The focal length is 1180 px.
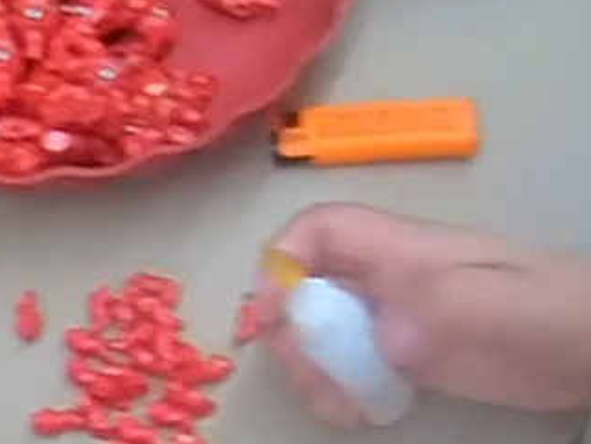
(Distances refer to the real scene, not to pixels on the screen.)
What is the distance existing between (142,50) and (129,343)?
0.125 m

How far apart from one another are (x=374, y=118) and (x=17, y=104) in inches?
5.48

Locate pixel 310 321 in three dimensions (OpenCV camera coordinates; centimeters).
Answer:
(0.4, 3.0, 35.3)

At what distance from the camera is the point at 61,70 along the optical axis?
0.457 metres

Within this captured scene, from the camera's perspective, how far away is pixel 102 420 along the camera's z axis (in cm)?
41.0

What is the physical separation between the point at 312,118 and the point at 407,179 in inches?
1.76

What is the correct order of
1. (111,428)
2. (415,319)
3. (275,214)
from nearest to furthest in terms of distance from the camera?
(415,319)
(111,428)
(275,214)

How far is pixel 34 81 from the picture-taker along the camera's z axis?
0.459m

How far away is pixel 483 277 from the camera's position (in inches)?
13.60

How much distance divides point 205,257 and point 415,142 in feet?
0.304

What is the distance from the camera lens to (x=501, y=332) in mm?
345

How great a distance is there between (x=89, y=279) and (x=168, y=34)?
108mm

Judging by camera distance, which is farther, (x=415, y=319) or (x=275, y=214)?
(x=275, y=214)

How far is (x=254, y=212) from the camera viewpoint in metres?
0.454

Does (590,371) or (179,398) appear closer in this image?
(590,371)

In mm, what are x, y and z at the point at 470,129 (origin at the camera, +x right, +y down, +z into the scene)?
(68, -36, 459)

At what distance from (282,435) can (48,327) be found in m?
0.093

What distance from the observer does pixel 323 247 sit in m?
0.373

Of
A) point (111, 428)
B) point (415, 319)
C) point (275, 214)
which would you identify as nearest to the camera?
point (415, 319)

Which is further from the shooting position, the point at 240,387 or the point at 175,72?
the point at 175,72

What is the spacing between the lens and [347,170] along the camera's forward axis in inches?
18.15

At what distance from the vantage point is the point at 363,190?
18.25 inches

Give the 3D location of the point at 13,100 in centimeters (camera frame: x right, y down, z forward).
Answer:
(-10.9, -4.7, 45.3)
